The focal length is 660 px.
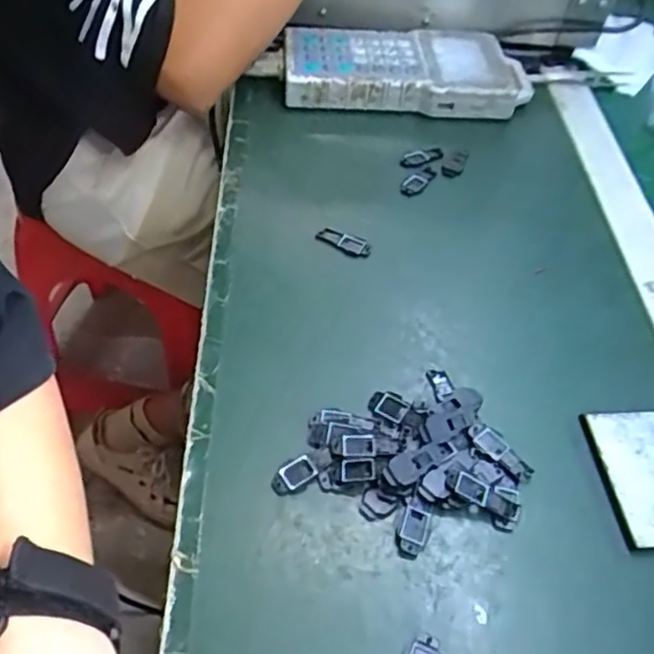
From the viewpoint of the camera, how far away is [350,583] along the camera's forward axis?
1.050ft

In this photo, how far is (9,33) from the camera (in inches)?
22.82

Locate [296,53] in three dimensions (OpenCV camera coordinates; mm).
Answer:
(-27, -244, 592)

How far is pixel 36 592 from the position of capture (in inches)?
9.53

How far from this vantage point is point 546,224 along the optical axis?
0.50m

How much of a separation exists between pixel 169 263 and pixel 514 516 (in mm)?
576

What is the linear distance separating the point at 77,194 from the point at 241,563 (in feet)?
1.82

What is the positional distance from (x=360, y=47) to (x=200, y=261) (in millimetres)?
321

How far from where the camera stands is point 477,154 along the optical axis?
54.1cm

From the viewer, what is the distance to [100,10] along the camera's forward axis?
1.690 feet

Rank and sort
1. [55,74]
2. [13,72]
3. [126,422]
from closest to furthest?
[55,74] → [13,72] → [126,422]

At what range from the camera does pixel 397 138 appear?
560 mm

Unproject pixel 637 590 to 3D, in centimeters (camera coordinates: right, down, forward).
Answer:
(15.6, 13.3, 33.4)

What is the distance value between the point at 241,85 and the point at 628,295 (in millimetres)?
349

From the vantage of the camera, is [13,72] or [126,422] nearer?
[13,72]

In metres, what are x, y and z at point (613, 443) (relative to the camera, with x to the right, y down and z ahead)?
(0.163, 0.067, 0.378)

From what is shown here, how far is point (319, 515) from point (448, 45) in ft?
1.52

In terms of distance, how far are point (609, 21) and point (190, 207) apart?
478 millimetres

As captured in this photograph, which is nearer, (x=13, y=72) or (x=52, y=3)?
(x=52, y=3)

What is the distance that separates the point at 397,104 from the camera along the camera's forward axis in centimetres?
57.5

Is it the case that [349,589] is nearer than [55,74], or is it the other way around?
[349,589]

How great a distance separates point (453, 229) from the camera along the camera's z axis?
512 millimetres

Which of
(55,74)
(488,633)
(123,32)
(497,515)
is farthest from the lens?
(55,74)
